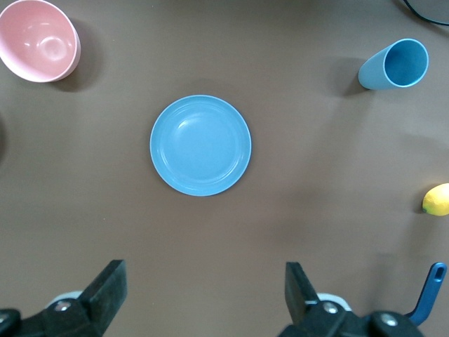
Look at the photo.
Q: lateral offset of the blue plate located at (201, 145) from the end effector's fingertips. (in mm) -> Should be 35 mm to the left.
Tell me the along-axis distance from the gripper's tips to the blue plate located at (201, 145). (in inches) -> The blue plate located at (201, 145): 15.7 in.
